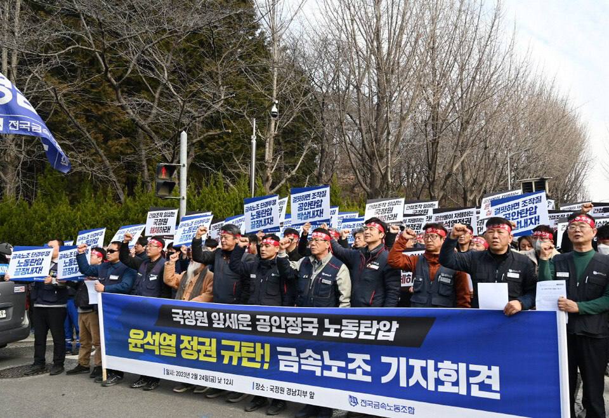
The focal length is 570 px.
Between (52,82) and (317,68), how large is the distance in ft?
35.7

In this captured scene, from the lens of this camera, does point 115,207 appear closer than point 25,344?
No

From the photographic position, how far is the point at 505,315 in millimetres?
4766

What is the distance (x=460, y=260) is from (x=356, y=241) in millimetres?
1403

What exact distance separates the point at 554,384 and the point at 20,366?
7.49 metres

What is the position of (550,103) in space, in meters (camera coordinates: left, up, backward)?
(-15.04, 6.43, -34.56)

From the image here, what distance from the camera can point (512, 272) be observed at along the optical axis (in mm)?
5227

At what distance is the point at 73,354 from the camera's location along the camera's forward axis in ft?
31.1

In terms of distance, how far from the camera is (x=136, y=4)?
20.8m

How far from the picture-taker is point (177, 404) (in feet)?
20.9

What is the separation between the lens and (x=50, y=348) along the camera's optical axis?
995cm

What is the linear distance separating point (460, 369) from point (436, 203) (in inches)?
212

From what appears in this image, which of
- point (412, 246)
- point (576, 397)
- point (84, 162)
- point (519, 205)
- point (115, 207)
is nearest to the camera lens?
point (576, 397)

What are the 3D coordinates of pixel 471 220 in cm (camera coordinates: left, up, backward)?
(-261, -18, -886)

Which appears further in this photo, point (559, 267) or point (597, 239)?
point (597, 239)

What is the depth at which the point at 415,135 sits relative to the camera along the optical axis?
24.6 metres

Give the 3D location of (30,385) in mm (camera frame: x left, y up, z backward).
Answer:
(3533, -2271, -7293)

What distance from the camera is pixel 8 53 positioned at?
2305 centimetres

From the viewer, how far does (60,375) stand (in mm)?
7812

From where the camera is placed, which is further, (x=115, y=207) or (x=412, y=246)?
(x=115, y=207)

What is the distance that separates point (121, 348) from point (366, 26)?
544 inches

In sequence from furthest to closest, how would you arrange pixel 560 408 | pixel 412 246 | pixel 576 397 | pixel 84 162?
pixel 84 162
pixel 412 246
pixel 576 397
pixel 560 408

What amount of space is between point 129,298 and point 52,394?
4.63 ft
